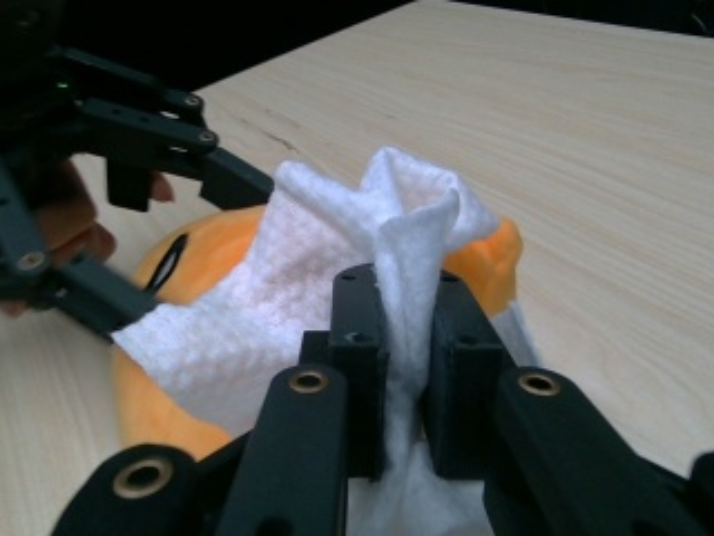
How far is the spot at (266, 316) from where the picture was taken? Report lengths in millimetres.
112 millimetres

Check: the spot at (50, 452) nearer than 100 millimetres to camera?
no

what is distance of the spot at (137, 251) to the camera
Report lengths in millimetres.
317 millimetres

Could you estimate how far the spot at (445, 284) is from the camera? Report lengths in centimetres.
9.5 centimetres

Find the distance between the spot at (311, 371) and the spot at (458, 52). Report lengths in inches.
19.1 inches

